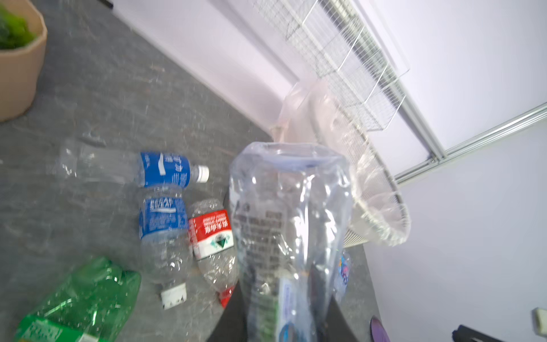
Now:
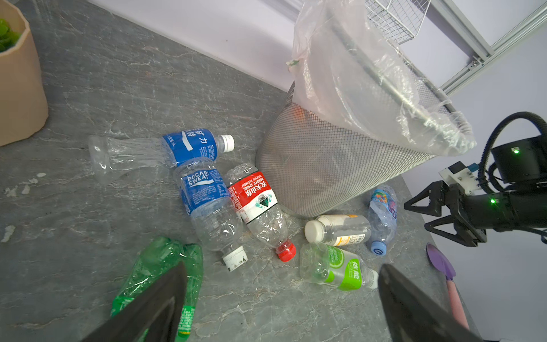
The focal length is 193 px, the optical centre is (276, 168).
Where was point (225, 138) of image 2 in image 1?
[201, 169]
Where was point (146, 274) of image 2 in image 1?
[71, 295]
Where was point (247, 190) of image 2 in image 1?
[207, 226]
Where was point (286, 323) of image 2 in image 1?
out of view
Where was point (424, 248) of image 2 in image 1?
[368, 321]
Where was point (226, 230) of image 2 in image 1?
[172, 263]
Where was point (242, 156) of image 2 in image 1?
[213, 189]
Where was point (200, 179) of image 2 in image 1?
[163, 205]
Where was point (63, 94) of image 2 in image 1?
[55, 88]
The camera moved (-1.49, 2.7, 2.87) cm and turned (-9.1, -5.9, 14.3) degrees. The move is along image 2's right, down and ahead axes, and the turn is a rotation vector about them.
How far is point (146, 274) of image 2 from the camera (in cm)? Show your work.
Same point in image 1: (71, 295)
Lens distortion: small, but non-square pixels can throw off triangulation
Depth by eye ≈ 21.9 cm
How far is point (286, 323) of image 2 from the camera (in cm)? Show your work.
Same point in image 1: out of view, so can't triangulate
Depth by eye ≈ 29.5 cm
